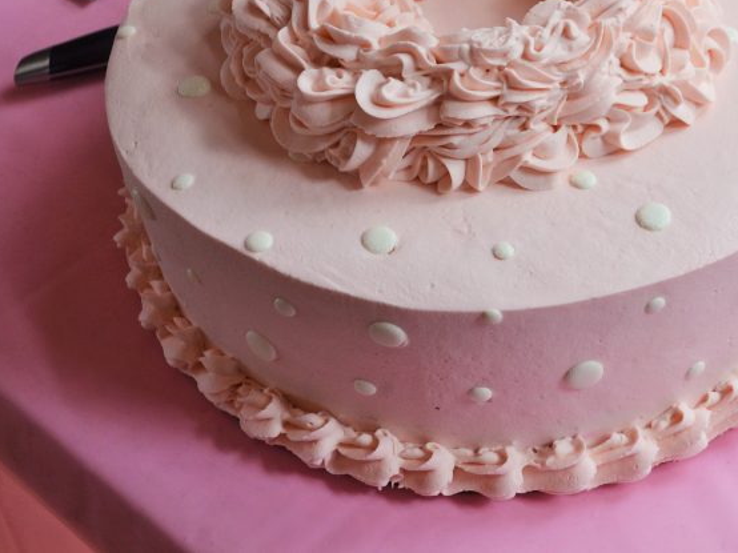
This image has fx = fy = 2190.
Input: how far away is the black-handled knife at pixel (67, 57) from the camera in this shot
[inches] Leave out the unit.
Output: 35.3
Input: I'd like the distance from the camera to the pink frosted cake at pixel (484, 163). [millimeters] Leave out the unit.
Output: 714
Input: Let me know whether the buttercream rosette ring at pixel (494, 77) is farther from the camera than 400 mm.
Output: yes
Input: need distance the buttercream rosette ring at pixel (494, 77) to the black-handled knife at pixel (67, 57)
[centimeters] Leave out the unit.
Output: 25.9
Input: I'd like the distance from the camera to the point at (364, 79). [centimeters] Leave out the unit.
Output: 71.2
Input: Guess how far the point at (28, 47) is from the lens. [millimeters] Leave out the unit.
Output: 926
